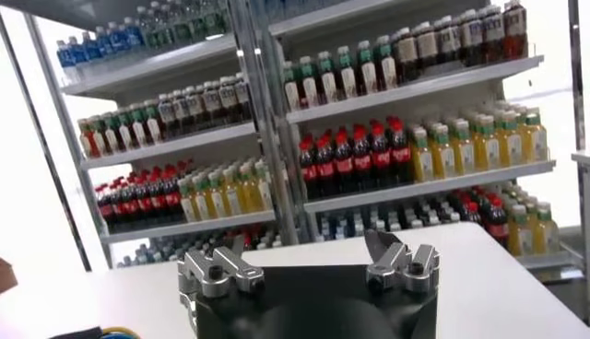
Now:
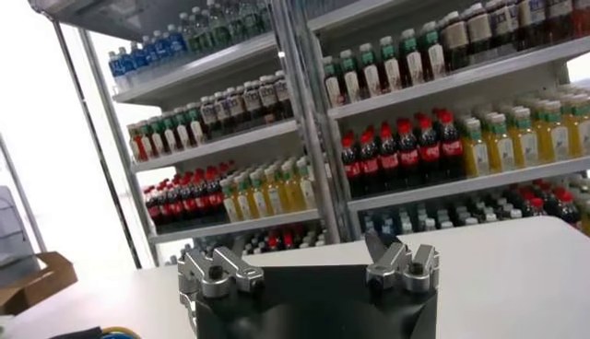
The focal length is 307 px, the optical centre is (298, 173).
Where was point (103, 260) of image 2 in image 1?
[49, 260]
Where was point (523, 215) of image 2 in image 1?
[460, 217]
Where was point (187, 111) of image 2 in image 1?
[144, 108]
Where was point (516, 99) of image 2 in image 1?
[460, 112]
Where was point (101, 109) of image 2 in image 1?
[49, 100]
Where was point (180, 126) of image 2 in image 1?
[136, 123]
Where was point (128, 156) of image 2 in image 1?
[79, 151]
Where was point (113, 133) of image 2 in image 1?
[63, 126]
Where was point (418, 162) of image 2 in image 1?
[371, 167]
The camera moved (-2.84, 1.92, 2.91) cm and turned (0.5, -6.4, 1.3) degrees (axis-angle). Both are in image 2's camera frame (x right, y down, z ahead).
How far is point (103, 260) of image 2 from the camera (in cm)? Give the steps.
Same point in image 1: (49, 260)
Lens distortion: small
Corrected for the turn = (49, 260) rotated by (-0.5, 6.4, -1.3) degrees = (103, 261)
Disparity in y = 261 - 260 = 1 px, too small to triangulate
Depth: about 253.9 cm
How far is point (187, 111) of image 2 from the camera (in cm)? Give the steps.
Same point in image 1: (144, 108)
Lens distortion: small
Corrected for the turn = (144, 108) rotated by (-0.5, 6.4, -1.3) degrees = (184, 117)
Disparity in y = 117 - 111 = 6 px, too small to triangulate
Depth: about 135.6 cm
